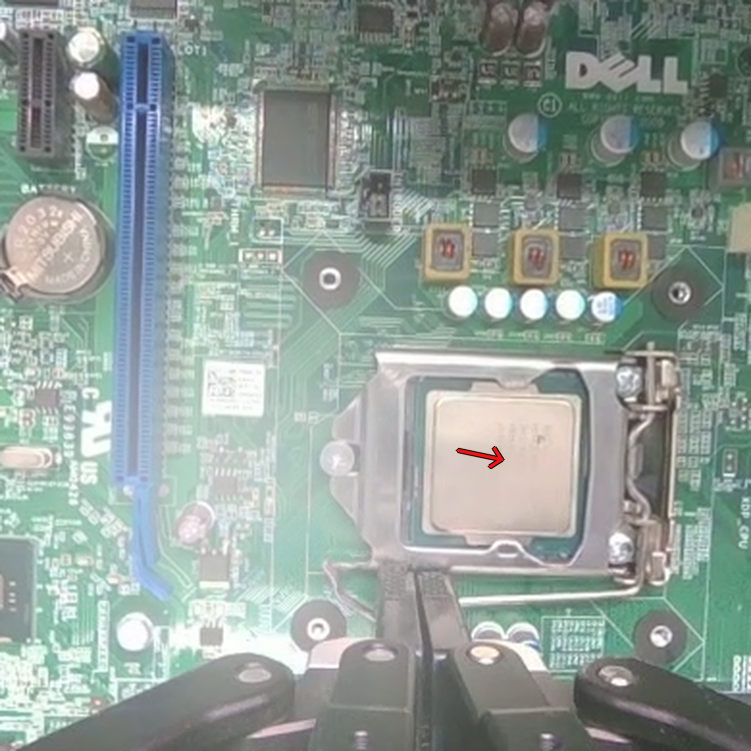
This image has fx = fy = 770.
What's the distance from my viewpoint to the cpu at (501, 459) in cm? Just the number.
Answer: 15.9
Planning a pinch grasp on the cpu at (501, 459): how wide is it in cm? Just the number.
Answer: 3.2
